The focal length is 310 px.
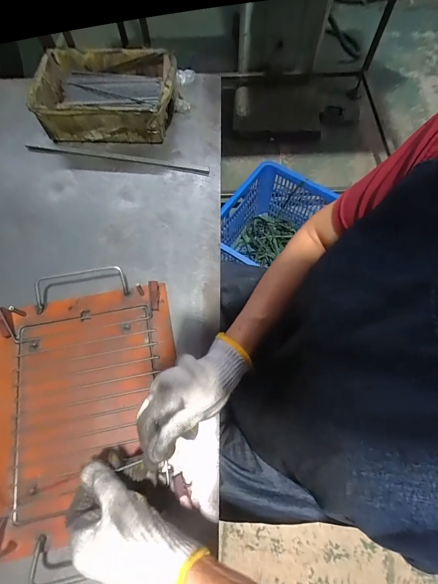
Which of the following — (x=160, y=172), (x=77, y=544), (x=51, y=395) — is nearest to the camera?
(x=77, y=544)

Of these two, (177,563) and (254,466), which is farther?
(254,466)

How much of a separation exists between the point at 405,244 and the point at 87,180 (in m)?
0.528

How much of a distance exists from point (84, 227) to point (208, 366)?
34.6cm

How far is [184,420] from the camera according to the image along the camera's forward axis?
0.310 meters

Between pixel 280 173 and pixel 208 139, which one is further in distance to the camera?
pixel 280 173

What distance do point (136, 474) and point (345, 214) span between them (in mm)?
353

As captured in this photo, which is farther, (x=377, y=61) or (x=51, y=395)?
(x=377, y=61)

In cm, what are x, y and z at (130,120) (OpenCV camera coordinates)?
(-15.7, -30.5, 54.2)

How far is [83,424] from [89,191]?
0.385 meters

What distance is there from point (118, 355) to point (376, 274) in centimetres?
34.4

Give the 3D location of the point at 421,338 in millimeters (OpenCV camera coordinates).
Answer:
(135, 31, 203)

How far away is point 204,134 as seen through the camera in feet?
2.022

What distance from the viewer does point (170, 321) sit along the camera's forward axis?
0.461m

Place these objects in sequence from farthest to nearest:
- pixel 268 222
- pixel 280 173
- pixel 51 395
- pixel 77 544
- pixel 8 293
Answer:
pixel 268 222, pixel 280 173, pixel 8 293, pixel 51 395, pixel 77 544

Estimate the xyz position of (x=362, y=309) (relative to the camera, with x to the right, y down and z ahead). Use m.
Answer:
(0.115, 0.014, 0.245)

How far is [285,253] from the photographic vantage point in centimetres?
38.2

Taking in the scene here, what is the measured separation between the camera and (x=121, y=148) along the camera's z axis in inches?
23.06

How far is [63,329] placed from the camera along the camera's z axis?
17.51 inches

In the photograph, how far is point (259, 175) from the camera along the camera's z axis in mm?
1080

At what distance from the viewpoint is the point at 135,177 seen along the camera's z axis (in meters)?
0.562

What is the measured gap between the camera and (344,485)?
0.241 m

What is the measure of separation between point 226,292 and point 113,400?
1.086 feet
